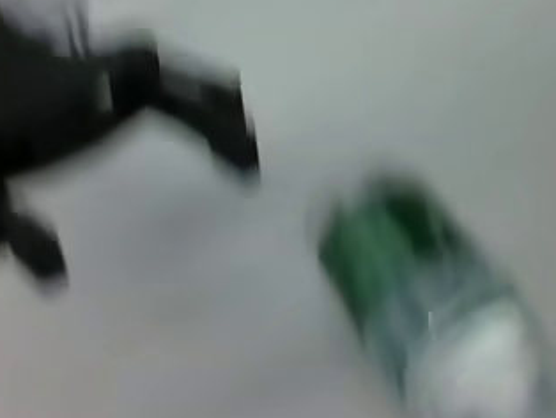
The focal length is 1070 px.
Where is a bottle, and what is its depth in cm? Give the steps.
Position in the image: (447, 330)
Opposite edges: (402, 402), (530, 315)
Size in pixels = √((530 - 402)² + (402 - 315)²) = 155 px
Actual size ≈ 5.5 cm
Depth = focal length × actual size / size in pixels = 1070 × 5.5 / 155 = 38.0 cm
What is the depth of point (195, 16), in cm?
77.3
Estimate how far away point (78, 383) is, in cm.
50.1
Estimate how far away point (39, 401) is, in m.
0.501
